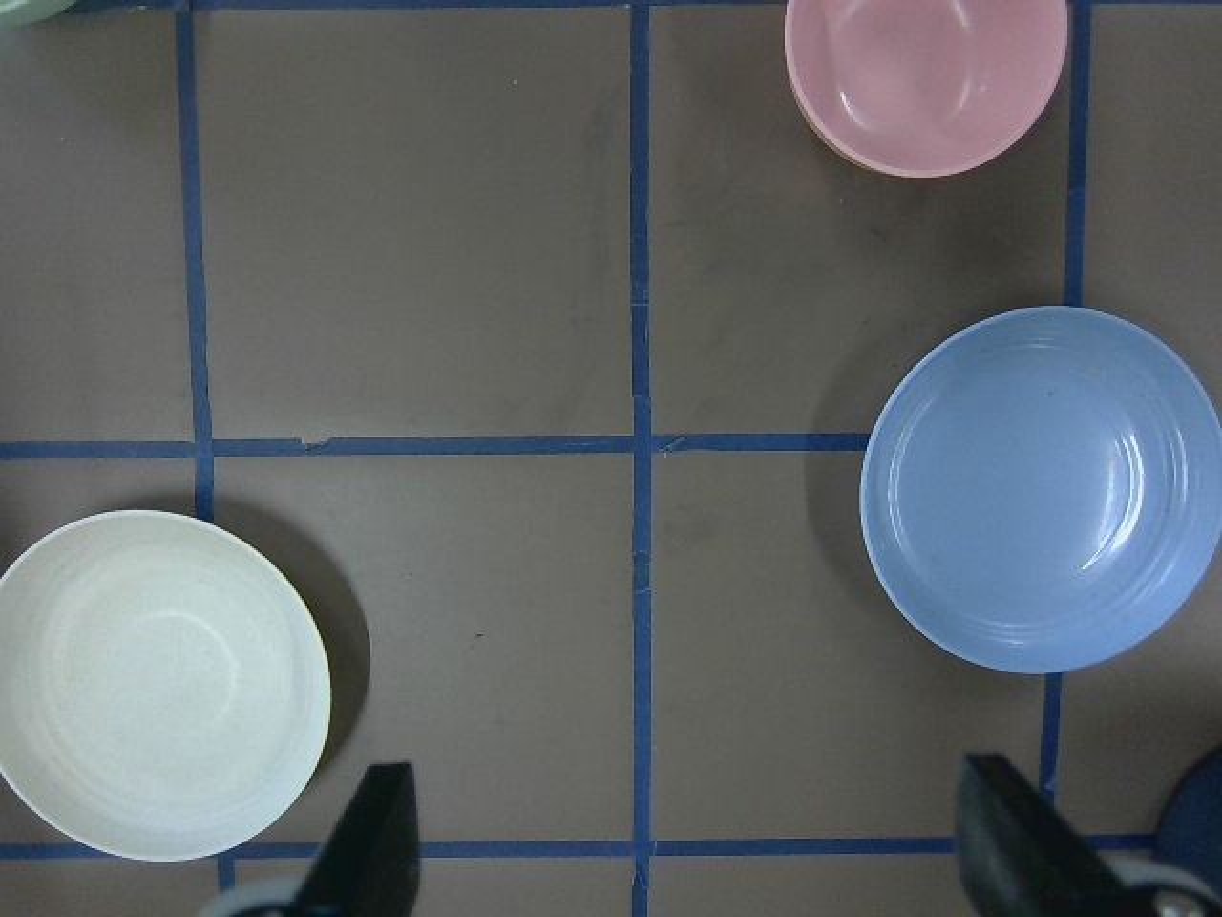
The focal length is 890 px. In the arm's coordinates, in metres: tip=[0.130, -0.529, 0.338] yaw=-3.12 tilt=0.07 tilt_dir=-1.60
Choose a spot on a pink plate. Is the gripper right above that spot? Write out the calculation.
Pink plate: pixel (913, 86)
Going straight down, the gripper lands at: (636, 533)
Error right in the picture ≈ 0.153 m
Error up in the picture ≈ 0.238 m
Picture right, in the arm's axes = (cos(yaw), sin(yaw)) = (cos(-3.12), sin(-3.12)) = (-1.000, -0.022)
Picture up, in the arm's axes = (-sin(yaw), cos(yaw)) = (0.022, -1.000)
Move = error right × picture right + error up × picture up = 0.153 × (-1.000, -0.022) + 0.238 × (0.022, -1.000) = (-0.148, -0.241) m
New position = tip + move = (0.130, -0.529) + (-0.148, -0.241) = (-0.018, -0.770) m
Distance to move = √((-0.148)² + (-0.241)²) = 0.283 m
Lined up (within 0.02 m)? 0.283 ≥ 0.02, so no
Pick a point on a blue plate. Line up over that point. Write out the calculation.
Blue plate: pixel (1041, 476)
Going straight down, the gripper lands at: (636, 533)
Error right in the picture ≈ 0.228 m
Error up in the picture ≈ 0.027 m
Picture right, in the arm's axes = (cos(yaw), sin(yaw)) = (cos(-3.12), sin(-3.12)) = (-1.000, -0.022)
Picture up, in the arm's axes = (-sin(yaw), cos(yaw)) = (0.022, -1.000)
Move = error right × picture right + error up × picture up = 0.228 × (-1.000, -0.022) + 0.027 × (0.022, -1.000) = (-0.227, -0.032) m
New position = tip + move = (0.130, -0.529) + (-0.227, -0.032) = (-0.097, -0.561) m
Distance to move = √((-0.227)² + (-0.032)²) = 0.229 m
Lined up before moving (within 0.02 m)? 0.229 ≥ 0.02, so no
